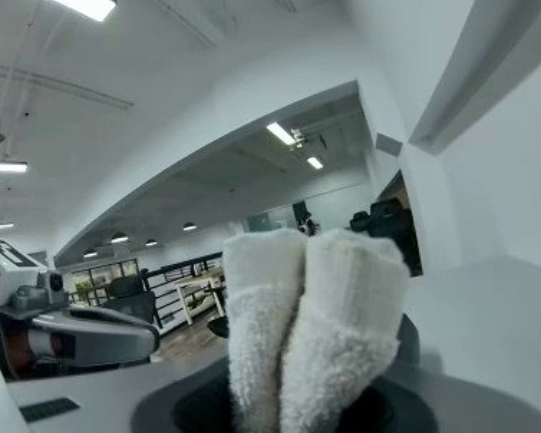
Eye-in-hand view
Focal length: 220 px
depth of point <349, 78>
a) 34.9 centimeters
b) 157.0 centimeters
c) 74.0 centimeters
b
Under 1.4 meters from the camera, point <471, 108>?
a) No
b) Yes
b
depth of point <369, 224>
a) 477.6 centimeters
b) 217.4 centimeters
b
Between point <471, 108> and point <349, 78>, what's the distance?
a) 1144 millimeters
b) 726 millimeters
a
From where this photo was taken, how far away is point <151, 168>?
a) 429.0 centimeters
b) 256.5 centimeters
b
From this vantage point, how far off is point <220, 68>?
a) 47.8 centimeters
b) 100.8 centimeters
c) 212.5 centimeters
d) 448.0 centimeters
c
